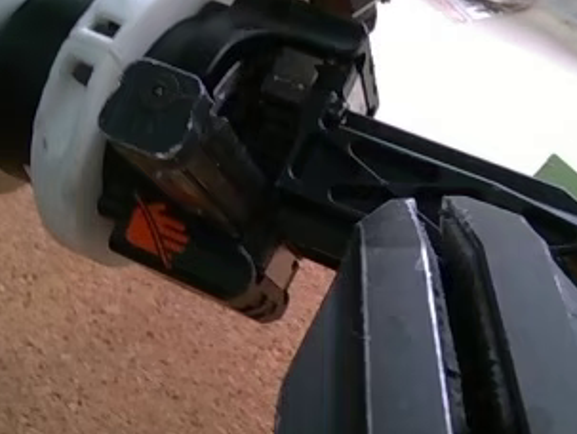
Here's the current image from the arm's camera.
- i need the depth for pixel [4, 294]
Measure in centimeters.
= 23.5
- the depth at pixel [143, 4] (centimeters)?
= 13.7
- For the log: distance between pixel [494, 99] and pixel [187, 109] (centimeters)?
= 26.7
